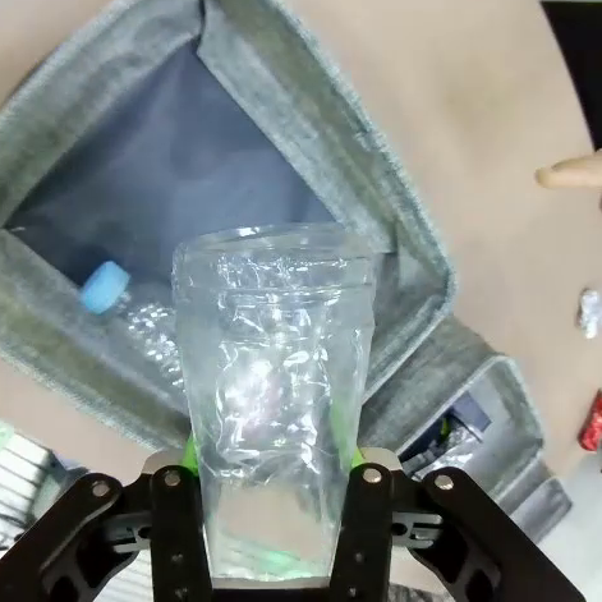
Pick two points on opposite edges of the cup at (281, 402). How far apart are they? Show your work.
Actual size ≈ 4.2 cm
Opposite edges: (188, 407), (360, 399)
Apparent size = √((360 - 188)² + (407 - 399)²) = 172 px
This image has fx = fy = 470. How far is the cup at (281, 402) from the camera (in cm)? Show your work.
Distance from the camera = focal length × actual size / apparent size = 470 × 4.2 / 172 = 11.5 cm
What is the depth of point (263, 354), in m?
0.103
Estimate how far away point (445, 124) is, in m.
0.340
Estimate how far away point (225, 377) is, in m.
0.106
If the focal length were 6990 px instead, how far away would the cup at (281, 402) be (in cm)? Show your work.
Distance from the camera = focal length × actual size / apparent size = 6990 × 4.2 / 172 = 170.7 cm
